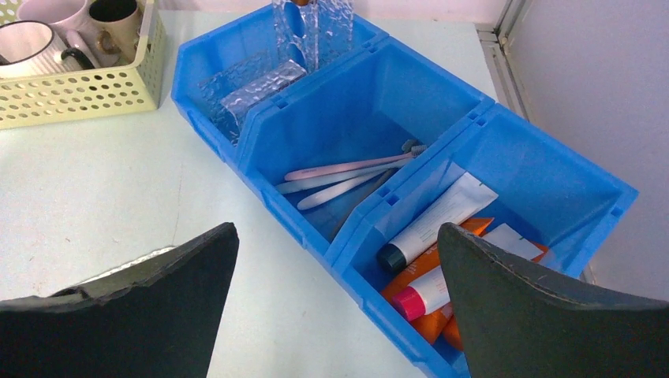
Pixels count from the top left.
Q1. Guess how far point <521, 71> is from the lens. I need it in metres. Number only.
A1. 0.602

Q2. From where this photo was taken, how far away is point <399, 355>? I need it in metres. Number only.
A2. 0.330

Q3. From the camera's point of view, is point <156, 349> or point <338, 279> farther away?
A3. point <338, 279>

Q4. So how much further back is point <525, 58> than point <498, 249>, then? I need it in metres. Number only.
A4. 0.484

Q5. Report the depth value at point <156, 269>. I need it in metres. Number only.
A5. 0.092

